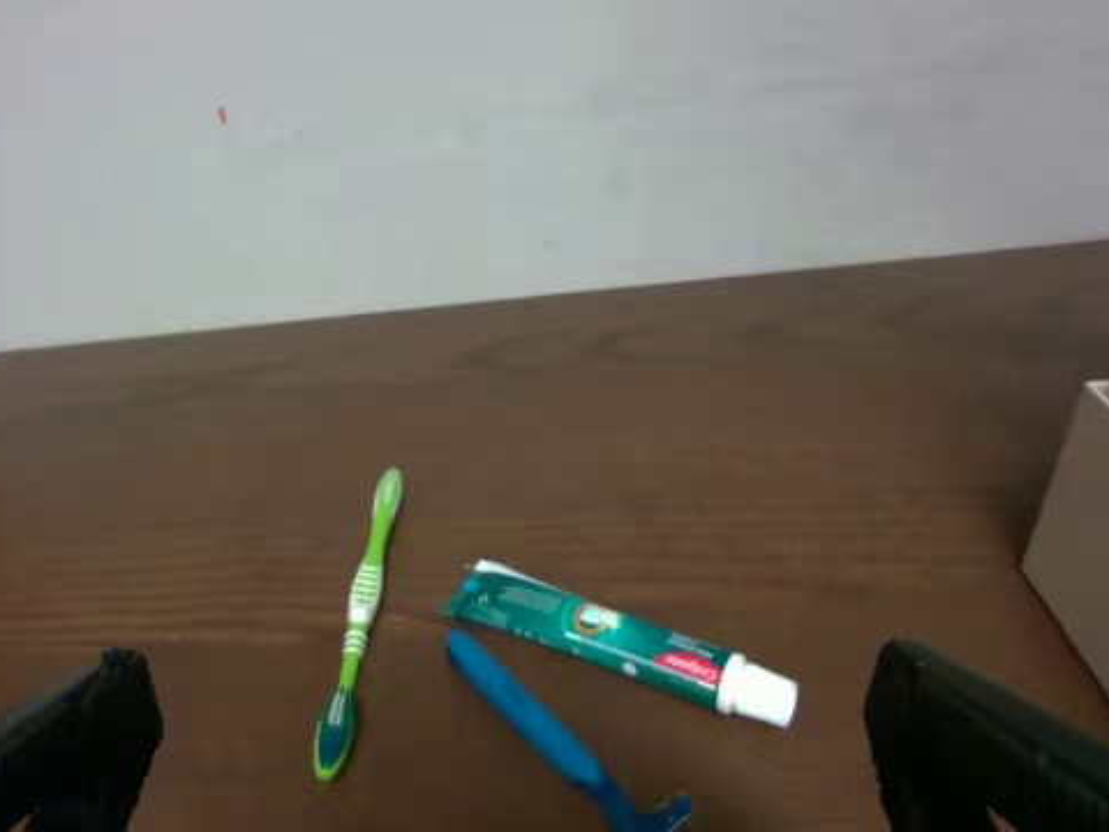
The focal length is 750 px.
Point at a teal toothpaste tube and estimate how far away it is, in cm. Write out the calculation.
Position in the image: (504, 599)
Opposite edges: (463, 585), (793, 705)
Size in the image = √((793 - 463)² + (705 - 585)²) = 351 px
Real size ≈ 14.0 cm
Depth = focal length × real size / size in the image = 750 × 14.0 / 351 = 29.9 cm
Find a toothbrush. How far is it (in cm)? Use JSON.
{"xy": [336, 719], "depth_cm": 27.6}
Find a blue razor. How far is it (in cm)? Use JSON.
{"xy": [490, 678], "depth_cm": 28.0}
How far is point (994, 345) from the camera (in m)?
0.470
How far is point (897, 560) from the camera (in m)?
0.325
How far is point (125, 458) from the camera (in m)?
0.470
